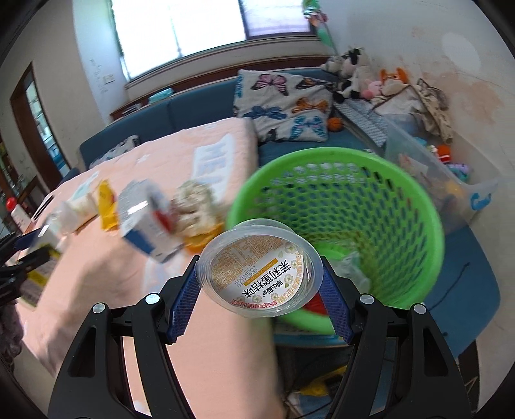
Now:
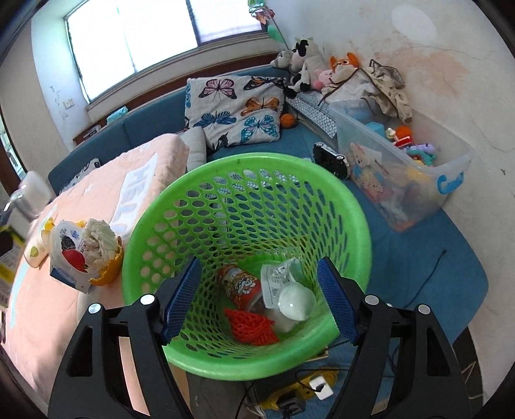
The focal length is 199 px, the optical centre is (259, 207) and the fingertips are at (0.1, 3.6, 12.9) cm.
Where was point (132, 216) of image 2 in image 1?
[219, 187]
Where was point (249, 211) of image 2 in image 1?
[327, 199]
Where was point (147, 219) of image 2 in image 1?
[250, 190]
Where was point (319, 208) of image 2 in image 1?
[395, 203]
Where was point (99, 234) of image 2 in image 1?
[204, 196]
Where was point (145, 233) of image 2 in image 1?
[247, 203]
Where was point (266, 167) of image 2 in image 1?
[355, 161]
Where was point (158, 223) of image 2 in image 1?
[256, 197]
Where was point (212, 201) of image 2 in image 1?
[300, 185]
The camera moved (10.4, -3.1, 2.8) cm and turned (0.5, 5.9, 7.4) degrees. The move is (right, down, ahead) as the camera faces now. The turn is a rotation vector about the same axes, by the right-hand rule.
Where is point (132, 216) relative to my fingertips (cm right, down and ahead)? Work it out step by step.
Same point in image 1: (219, 187)
Lens distortion: too large to triangulate
Depth ≈ 26.6 cm
Right of the camera ≈ -20.1 cm
Down from the camera ≈ 1.4 cm
From the fingertips = (right, down, depth) - fingertips = (-20.1, 1.4, 26.6) - (0.1, 3.6, 12.9) = (-20.2, -2.2, 13.7) cm
Would the fingertips close on that exact spot? no
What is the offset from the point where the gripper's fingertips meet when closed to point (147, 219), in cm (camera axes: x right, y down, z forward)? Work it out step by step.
Same point in image 1: (250, 190)
Lens distortion: too large to triangulate
Depth ≈ 23.0 cm
Right of the camera ≈ -14.6 cm
Down from the camera ≈ 1.5 cm
From the fingertips = (right, down, depth) - fingertips = (-14.6, 1.5, 23.0) - (0.1, 3.6, 12.9) = (-14.7, -2.1, 10.1) cm
Would the fingertips close on that exact spot? no
